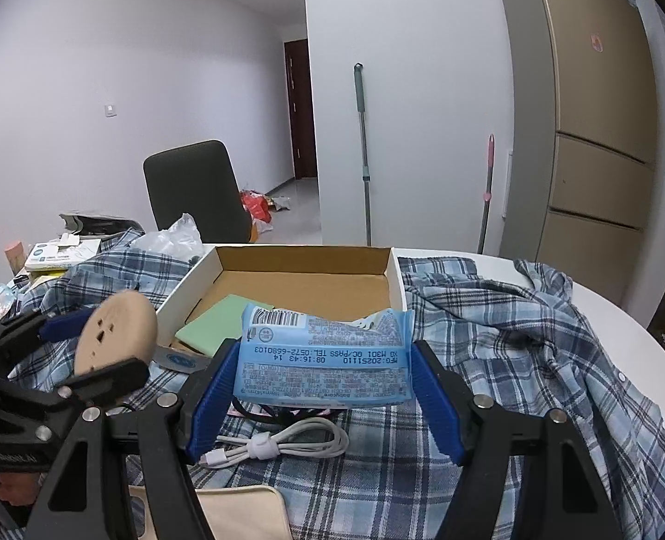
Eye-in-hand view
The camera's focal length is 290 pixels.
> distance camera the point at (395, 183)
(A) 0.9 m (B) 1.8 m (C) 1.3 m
(C) 1.3 m
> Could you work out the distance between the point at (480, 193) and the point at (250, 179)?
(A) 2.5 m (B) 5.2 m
(A) 2.5 m
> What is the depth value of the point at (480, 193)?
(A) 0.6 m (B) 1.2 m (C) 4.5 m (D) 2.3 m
(B) 1.2 m
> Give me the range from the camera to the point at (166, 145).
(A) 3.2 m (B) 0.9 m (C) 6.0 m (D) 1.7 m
(D) 1.7 m
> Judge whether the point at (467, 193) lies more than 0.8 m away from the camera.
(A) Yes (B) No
(A) Yes
